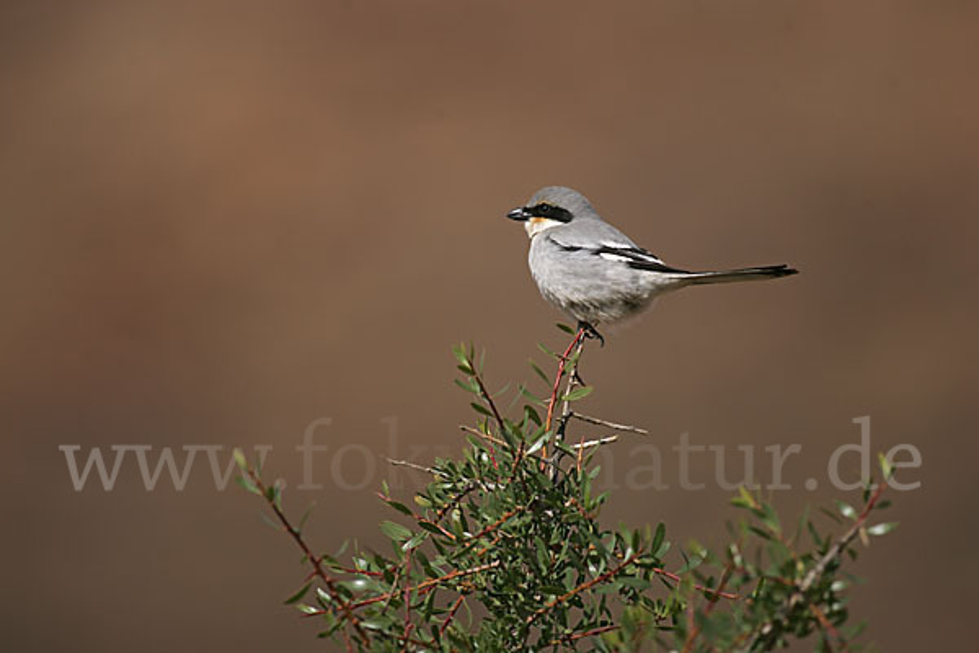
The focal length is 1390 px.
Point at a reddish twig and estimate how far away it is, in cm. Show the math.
Position in the image: (421, 585)
Edge pixels: (307, 616), (498, 564)
Size in pixels = √((498 − 307)² + (616 − 564)²) = 198 px
True size ≈ 17.1 cm
Depth = focal length × true size / size in pixels = 1390 × 17.1 / 198 = 120.0 cm
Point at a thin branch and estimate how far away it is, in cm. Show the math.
Position in the image: (818, 568)
Edge pixels: (749, 650), (886, 484)
Size in pixels = √((886 − 749)² + (650 − 484)²) = 215 px
True size ≈ 16.4 cm
Depth = focal length × true size / size in pixels = 1390 × 16.4 / 215 = 106.0 cm
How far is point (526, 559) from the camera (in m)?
1.240
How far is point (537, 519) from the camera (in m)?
1.243
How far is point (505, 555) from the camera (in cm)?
123.9
